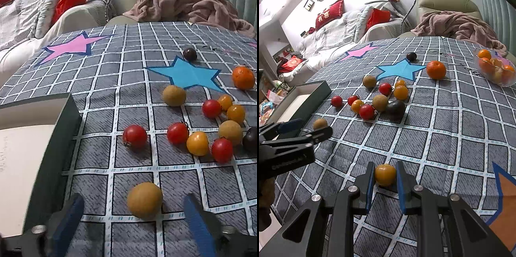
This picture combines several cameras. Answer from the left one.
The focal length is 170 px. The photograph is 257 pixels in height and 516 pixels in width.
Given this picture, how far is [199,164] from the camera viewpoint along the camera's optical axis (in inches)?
5.47

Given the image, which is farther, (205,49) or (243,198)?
(205,49)

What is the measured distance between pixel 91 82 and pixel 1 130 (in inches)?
6.14

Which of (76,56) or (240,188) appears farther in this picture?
(76,56)

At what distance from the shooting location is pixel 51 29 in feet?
2.56

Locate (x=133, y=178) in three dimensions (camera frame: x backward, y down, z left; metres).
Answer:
(-0.136, 0.042, -0.004)

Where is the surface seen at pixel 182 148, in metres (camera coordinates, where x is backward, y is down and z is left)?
(-0.152, 0.018, -0.051)

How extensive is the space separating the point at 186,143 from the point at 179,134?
1.0 centimetres

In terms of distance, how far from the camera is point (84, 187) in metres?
0.13

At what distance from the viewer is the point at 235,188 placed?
11.9cm

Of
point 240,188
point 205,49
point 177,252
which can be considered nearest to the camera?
point 177,252

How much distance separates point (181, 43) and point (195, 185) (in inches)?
12.89

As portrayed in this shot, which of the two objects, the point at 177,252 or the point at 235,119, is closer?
the point at 177,252

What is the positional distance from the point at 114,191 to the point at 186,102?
0.14 m

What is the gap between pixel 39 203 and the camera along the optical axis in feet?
0.34

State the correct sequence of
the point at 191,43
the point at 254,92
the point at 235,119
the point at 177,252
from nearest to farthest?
the point at 177,252 < the point at 235,119 < the point at 254,92 < the point at 191,43

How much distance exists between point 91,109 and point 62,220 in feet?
0.49

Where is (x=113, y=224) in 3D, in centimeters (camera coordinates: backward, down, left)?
(-11.1, 7.1, 1.2)

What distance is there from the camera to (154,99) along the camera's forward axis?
0.20 m

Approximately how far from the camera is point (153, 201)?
0.10 m

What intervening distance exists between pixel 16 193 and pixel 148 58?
0.945 ft

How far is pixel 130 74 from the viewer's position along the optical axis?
248 mm

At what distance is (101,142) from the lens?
16.5 centimetres
